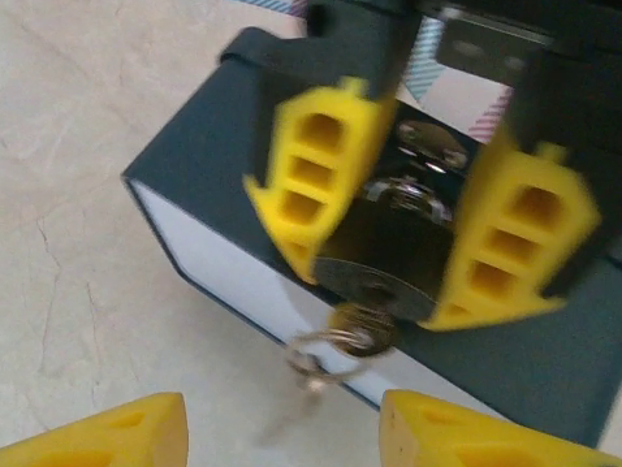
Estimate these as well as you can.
### Test item: indicate whether the tiny grey-silver metal padlock located at [396, 236] is located left or right of the gripper.
right

### Test item: indicate whether the dark blue printed tin located at [206, 210] is located left or right of the gripper.
left

### remaining fingertip advance to the tiny grey-silver metal padlock located at [396, 236]? Use cm. Digits only.
4.6

### How far in the gripper's pointing direction does the dark blue printed tin located at [206, 210] lie beyond the fingertips? Use cm. Digits only.
8.1

